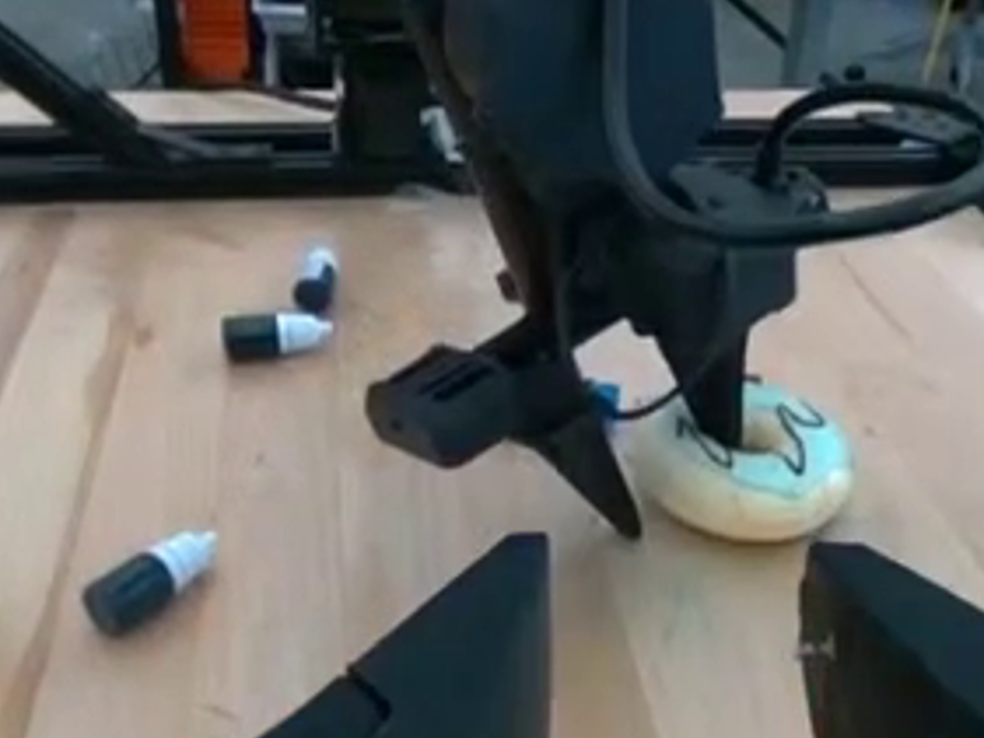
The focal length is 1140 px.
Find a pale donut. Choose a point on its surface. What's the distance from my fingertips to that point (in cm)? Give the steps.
Where the fingertips would meet: pixel (673, 575), depth ≈ 10.9 cm
Pale donut: pixel (754, 494), depth ≈ 41.2 cm
Forward = object depth - fingertip depth = 41.2 - 10.9 = 30.3 cm
Right of the fingertips ≈ 5.9 cm
Down from the fingertips ≈ 2.2 cm
Total distance = √(forward² + right² + down²) = √(30.3² + 5.9² + 2.2²) = 30.9 cm
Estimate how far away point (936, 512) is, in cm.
44.5
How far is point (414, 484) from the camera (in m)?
0.441
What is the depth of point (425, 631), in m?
0.082
